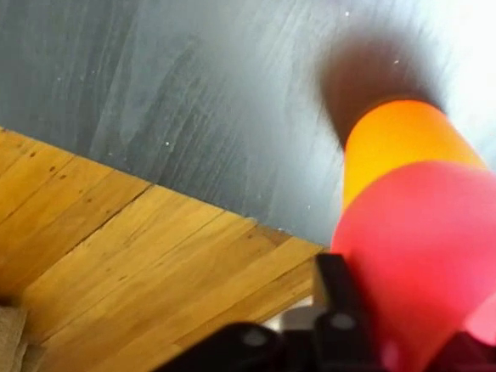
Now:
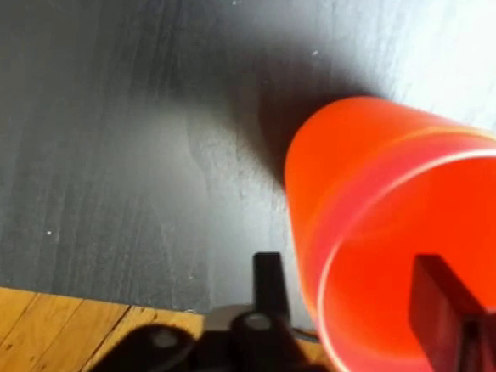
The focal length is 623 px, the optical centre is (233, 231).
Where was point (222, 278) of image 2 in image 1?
[281, 202]
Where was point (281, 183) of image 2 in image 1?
[343, 147]
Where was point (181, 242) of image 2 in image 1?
[259, 170]
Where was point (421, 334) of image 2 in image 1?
on the gripper
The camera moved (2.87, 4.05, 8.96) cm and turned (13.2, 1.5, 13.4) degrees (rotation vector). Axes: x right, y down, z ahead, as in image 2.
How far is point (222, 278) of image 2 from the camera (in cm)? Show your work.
Match in image 1: (281, 202)
Lens distortion: small
Without the rotation = (281, 202) rotated by (-13.2, -1.5, -13.4) degrees = (274, 337)
Parallax in y = 337 - 278 = 59 px
Pixels from centre = 337 - 231 = 106 px
Depth = (focal length * move down - pixels from centre * move ahead) / parallax = (623 * 4.05 - 106 * 8.96) / 59 = (2523.15 - 949.76) / 59 = 1573.39 / 59 = 26.7 cm
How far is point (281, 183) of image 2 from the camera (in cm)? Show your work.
Match in image 1: (343, 147)
Lens distortion: small
Without the rotation = (343, 147) rotated by (-13.2, -1.5, -13.4) degrees = (320, 269)
Parallax in y = 269 - 183 = 86 px
Pixels from centre = 269 - 231 = 38 px
Depth = (focal length * move down - pixels from centre * move ahead) / parallax = (623 * 4.05 - 38 * 8.96) / 86 = (2523.15 - 340.48) / 86 = 2182.67 / 86 = 25.4 cm
